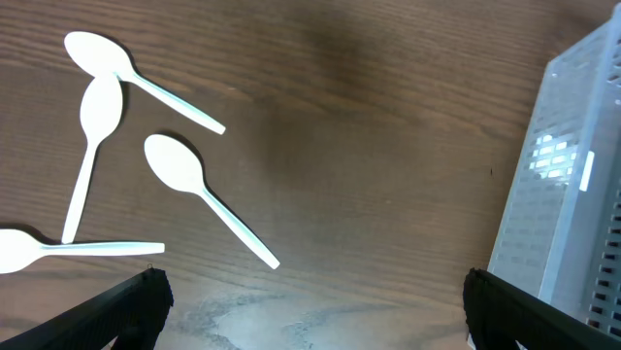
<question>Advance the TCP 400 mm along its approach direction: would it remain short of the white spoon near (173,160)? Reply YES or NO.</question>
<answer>NO</answer>
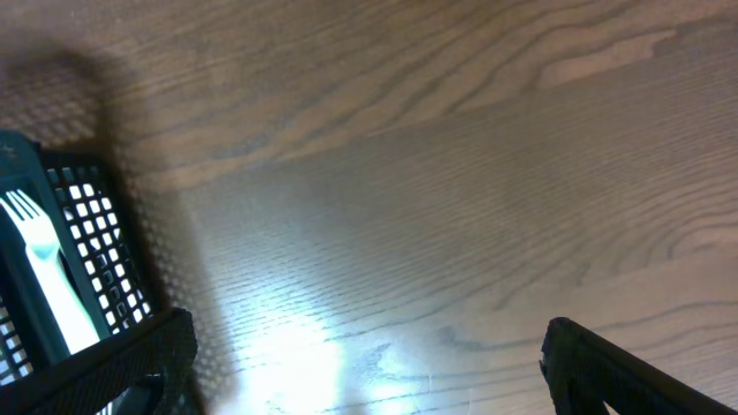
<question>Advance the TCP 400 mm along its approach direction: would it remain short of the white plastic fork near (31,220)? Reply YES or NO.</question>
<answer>NO</answer>
